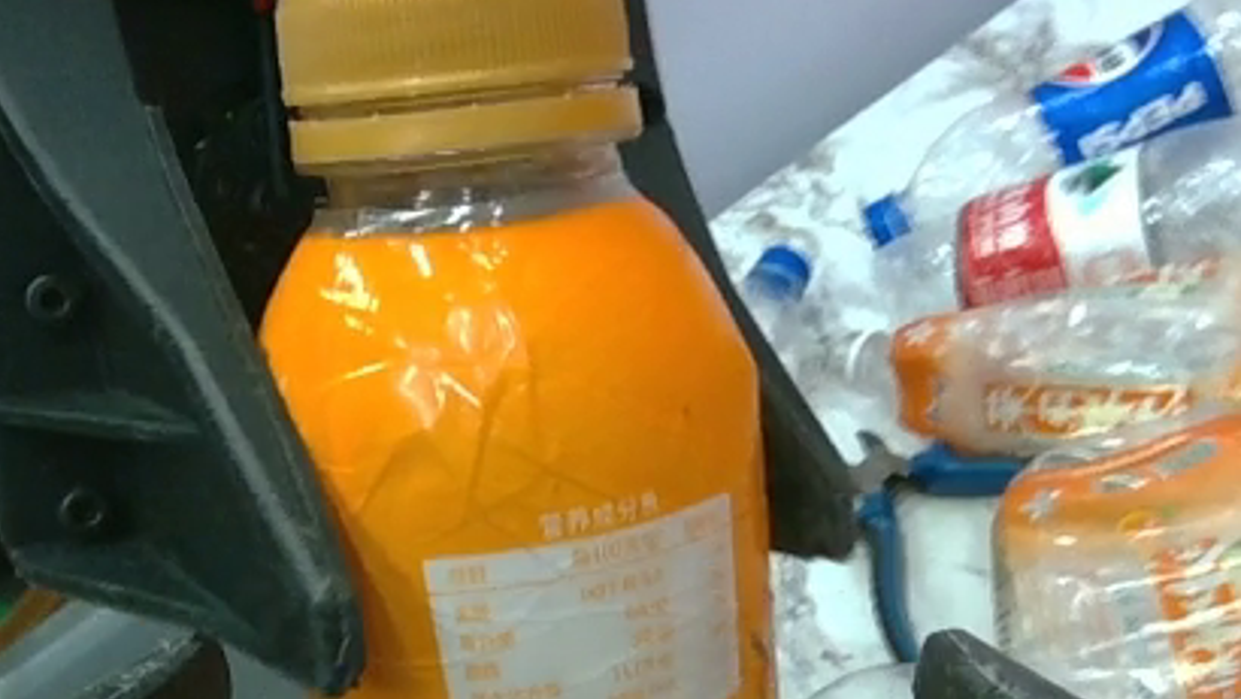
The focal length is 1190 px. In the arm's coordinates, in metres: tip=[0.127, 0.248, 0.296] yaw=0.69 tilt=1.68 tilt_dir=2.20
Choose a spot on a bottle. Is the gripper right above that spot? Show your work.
Bottle: pixel (516, 370)
Going straight down, the gripper lands at: (568, 657)
Error right in the image: about 0.018 m, ignoring height (the point only appears left of the landing spot because of the viewpoint)
Error up in the image: about 0.000 m
Image right, in the arm's axes = (cos(yaw), sin(yaw)) = (cos(0.69), sin(0.69)) = (0.771, 0.637)
Image up, in the arm's axes = (-sin(yaw), cos(yaw)) = (-0.637, 0.771)
Move = error right * image right + error up * image up = 0.018 * (0.771, 0.637) + 0.000 * (-0.637, 0.771) = (0.014, 0.011) m
Goal = tip + move = (0.127, 0.248) + (0.014, 0.011) = (0.141, 0.259) m
Distance to move = sqrt(0.014^2 + 0.011^2) = 0.018 m
Lined up (within 0.02 m)? 0.018 < 0.02, so yes
